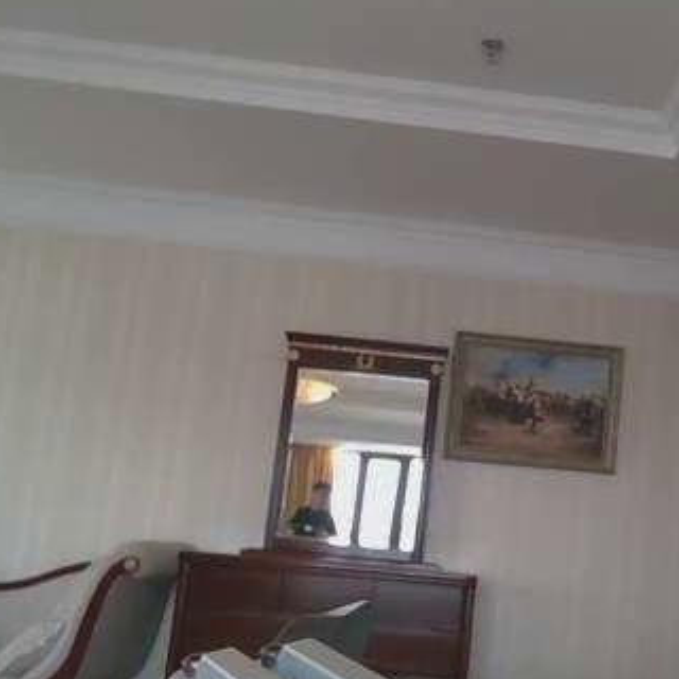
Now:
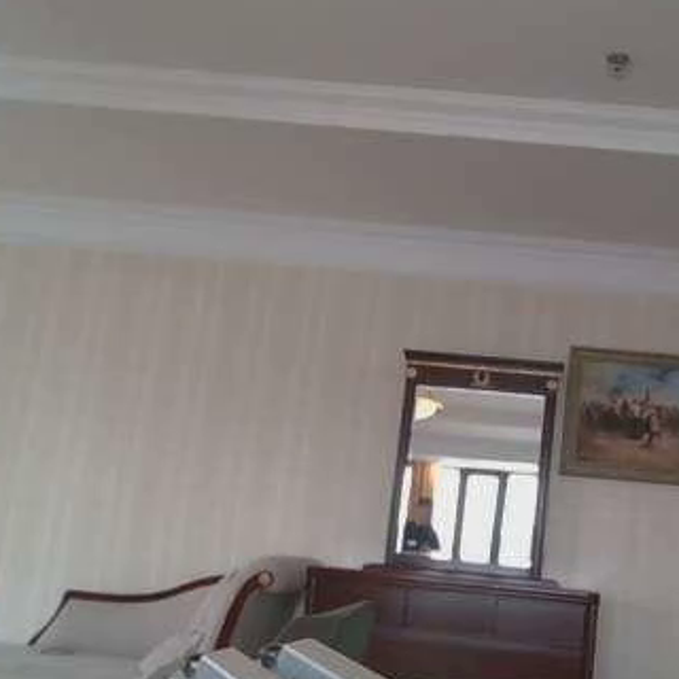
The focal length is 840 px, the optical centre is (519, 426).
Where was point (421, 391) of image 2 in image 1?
[311, 375]
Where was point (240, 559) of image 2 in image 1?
[111, 545]
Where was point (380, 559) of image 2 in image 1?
[260, 543]
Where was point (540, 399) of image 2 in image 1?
[423, 384]
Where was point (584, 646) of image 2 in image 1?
[461, 628]
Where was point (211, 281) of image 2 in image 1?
[82, 257]
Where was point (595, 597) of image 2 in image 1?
[473, 580]
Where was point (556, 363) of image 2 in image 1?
[441, 348]
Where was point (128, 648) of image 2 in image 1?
out of view
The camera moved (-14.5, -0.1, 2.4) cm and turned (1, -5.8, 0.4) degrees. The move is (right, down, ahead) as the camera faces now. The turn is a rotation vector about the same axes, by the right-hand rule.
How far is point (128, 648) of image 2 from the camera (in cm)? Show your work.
Same point in image 1: out of view, so can't triangulate
Depth by eye ≈ 360.9 cm
